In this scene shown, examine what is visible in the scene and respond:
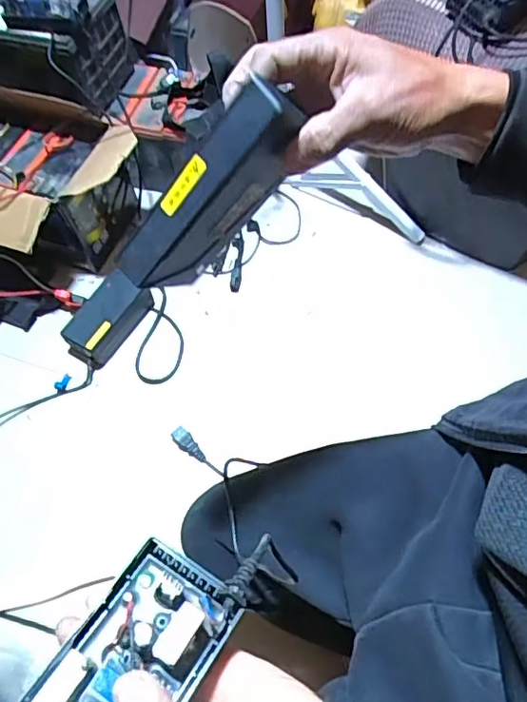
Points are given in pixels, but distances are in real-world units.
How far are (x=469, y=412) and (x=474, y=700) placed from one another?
0.196 m

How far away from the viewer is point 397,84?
0.316 m

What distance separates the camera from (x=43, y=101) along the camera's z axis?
904 millimetres

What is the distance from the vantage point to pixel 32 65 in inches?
36.73

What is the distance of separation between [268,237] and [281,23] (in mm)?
359

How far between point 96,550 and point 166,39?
103.2cm

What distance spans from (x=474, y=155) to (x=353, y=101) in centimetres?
11.1

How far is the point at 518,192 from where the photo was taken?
0.359 meters

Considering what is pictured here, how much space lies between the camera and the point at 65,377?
975 mm

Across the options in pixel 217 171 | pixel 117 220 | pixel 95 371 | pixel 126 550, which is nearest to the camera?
pixel 217 171

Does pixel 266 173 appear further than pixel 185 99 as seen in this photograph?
No

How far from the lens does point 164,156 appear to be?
105.8 cm

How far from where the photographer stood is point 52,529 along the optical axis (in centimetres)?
88.5

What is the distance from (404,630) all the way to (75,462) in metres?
0.690

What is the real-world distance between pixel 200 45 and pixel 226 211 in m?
0.822

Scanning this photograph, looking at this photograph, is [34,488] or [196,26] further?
[196,26]

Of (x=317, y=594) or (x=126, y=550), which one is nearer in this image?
(x=317, y=594)

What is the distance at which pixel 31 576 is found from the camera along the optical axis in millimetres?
845

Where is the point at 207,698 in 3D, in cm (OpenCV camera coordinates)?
(-3.2, 19.9, 31.8)

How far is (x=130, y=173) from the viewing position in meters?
1.103

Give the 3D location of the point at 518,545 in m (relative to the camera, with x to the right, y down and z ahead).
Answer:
(0.149, 0.114, 0.324)

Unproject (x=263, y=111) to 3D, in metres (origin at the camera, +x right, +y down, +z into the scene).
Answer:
(0.000, -0.135, 0.313)

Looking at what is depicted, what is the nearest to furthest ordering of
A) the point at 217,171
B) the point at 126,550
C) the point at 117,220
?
the point at 217,171
the point at 126,550
the point at 117,220
